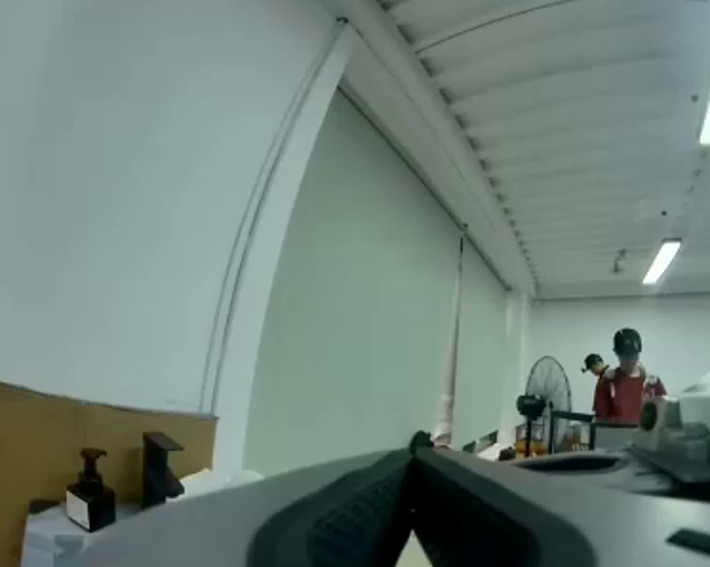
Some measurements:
Please verify whether the lens is less than 1 metre from the point at (x=417, y=132).

No

Give an estimate of the distance between the point at (x=638, y=252) and the point at (x=385, y=290).

3.35 metres

How far is the point at (x=558, y=187) from where the picture was taken?

2.08 metres

